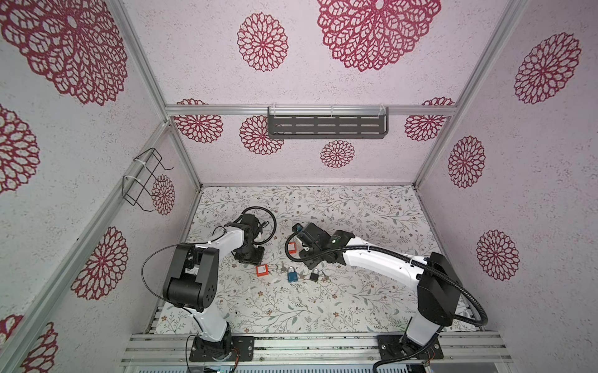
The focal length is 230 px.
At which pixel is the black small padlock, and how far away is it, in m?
(315, 277), 0.915 m
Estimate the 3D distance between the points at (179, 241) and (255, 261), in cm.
46.4
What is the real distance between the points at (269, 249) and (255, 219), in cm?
21.8
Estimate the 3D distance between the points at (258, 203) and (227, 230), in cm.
50.7
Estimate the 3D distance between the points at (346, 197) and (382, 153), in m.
0.274
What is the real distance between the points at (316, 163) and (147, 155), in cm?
72.9
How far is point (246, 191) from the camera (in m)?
1.212
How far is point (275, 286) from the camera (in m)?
0.897
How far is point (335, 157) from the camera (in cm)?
116.1
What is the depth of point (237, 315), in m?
0.827
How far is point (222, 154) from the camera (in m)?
1.125
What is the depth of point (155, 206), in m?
0.919
